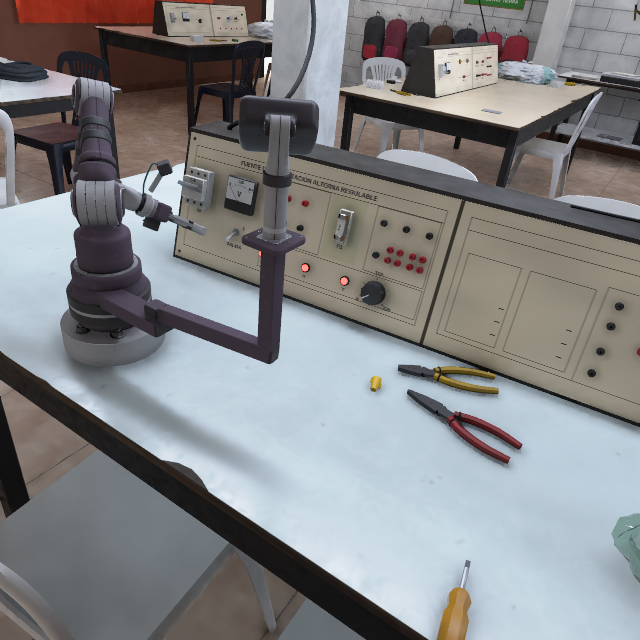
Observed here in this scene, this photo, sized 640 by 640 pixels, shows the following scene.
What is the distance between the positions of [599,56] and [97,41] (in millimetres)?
5422

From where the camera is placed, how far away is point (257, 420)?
2.710 ft

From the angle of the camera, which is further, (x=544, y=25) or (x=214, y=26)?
(x=544, y=25)

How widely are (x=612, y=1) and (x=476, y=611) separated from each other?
671.1 cm

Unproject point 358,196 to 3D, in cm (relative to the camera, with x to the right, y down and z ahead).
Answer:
(7.3, -23.5, 103.1)

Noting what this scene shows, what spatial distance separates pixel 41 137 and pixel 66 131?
0.625ft

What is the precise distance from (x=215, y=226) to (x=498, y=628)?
0.91 m

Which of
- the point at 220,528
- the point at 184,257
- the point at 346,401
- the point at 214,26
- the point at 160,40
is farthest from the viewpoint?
the point at 214,26

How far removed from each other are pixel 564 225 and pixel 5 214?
1299mm

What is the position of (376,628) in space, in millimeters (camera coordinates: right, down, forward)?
(71, 388, 681)

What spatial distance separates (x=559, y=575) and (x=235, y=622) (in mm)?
943

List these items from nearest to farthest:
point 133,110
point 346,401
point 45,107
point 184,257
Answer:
point 346,401 → point 184,257 → point 45,107 → point 133,110

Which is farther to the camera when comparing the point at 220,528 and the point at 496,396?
the point at 496,396

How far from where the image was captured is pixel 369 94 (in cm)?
339.3

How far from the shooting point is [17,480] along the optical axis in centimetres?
132.5

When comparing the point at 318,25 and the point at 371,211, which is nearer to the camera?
the point at 371,211

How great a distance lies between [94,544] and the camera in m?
1.00

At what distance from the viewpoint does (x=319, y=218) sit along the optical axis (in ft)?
3.53

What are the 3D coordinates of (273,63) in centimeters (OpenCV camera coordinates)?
(-24.6, -135.5, 285.8)

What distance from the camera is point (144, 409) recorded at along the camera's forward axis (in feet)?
2.70

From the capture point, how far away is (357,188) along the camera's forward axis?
1028 millimetres

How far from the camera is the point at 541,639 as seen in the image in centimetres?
58.2

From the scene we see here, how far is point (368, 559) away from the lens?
644 millimetres
